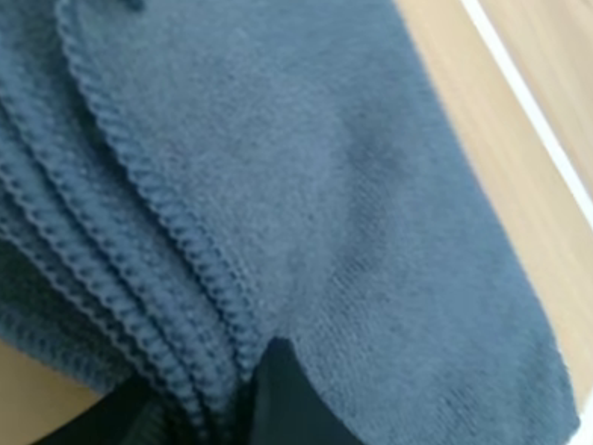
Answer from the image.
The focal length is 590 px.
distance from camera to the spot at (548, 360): 8.5 inches
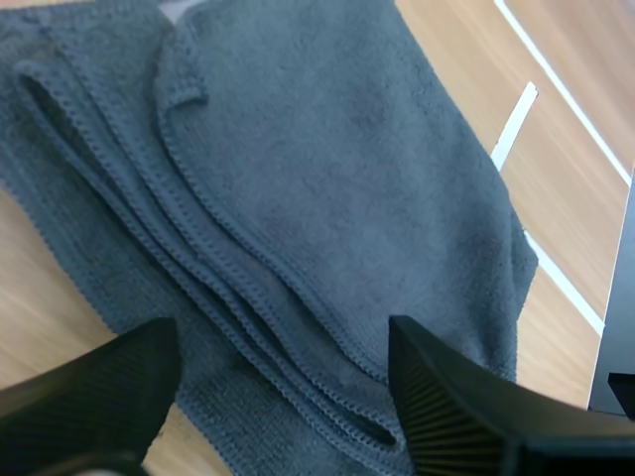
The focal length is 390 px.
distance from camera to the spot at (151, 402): 4.0 inches
